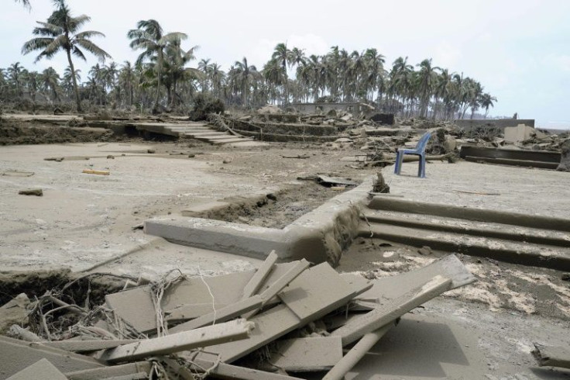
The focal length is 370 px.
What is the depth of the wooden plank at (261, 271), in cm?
248.0
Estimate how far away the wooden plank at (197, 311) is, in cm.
219.5
